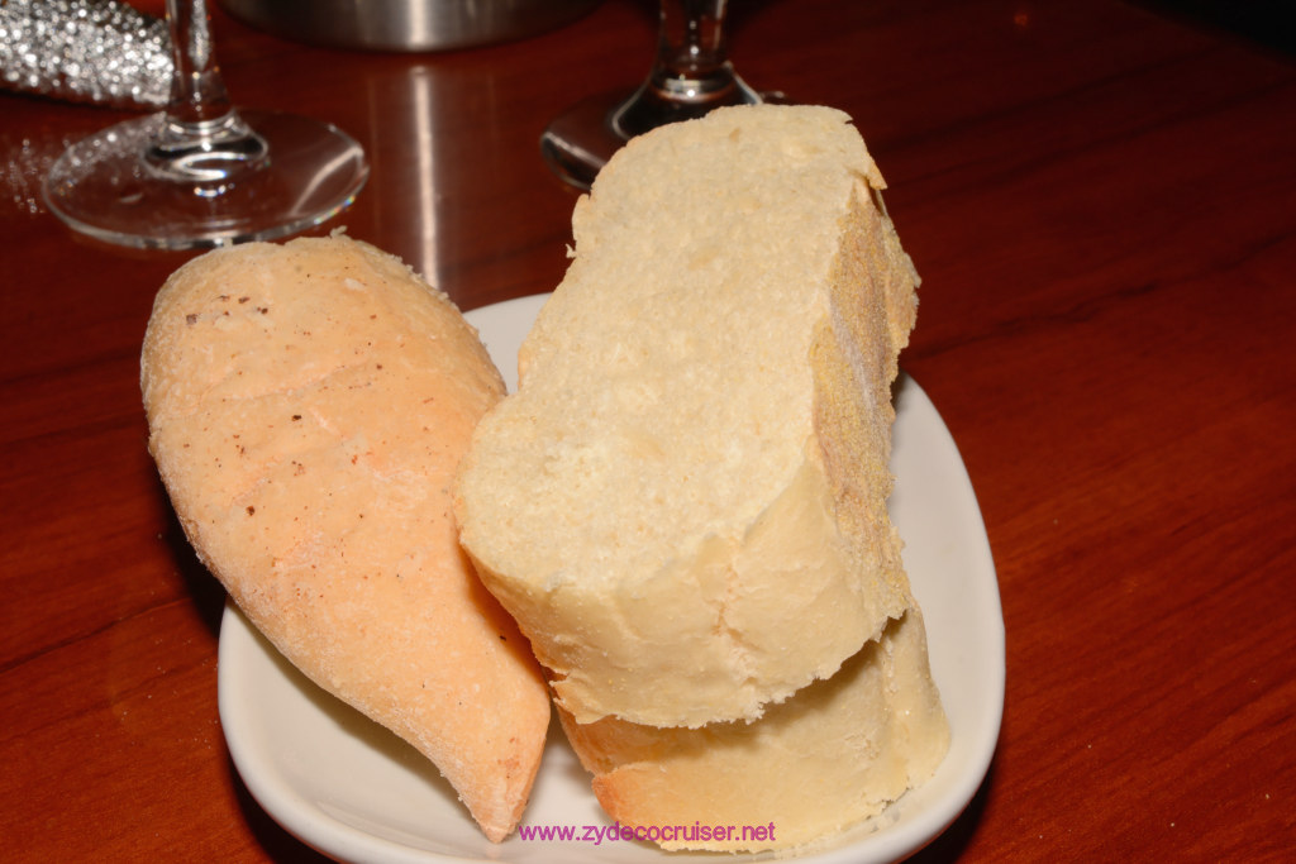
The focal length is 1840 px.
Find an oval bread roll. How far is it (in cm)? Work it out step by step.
Position in the image: (343, 495)
Endpoints: (229, 252), (504, 831)
Size in the image = √((504 − 229)² + (831 − 252)²) = 641 px
True size ≈ 9.6 cm
Distance from the camera = focal length × true size / size in the image = 1840 × 9.6 / 641 = 27.6 cm
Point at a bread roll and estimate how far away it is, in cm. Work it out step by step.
Position in the image: (704, 428)
Endpoints: (637, 722), (776, 106)
Size in the image = √((776 − 637)² + (722 − 106)²) = 631 px
True size ≈ 9.1 cm
Distance from the camera = focal length × true size / size in the image = 1840 × 9.1 / 631 = 26.5 cm
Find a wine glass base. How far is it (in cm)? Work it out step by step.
Position in the image: (205, 209)
Endpoints: (44, 196), (366, 175)
Size in the image = √((366 − 44)² + (196 − 175)²) = 323 px
True size ≈ 8.0 cm
Distance from the camera = focal length × true size / size in the image = 1840 × 8.0 / 323 = 45.6 cm
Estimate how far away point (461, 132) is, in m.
0.497
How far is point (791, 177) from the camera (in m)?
0.302
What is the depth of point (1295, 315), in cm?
41.6
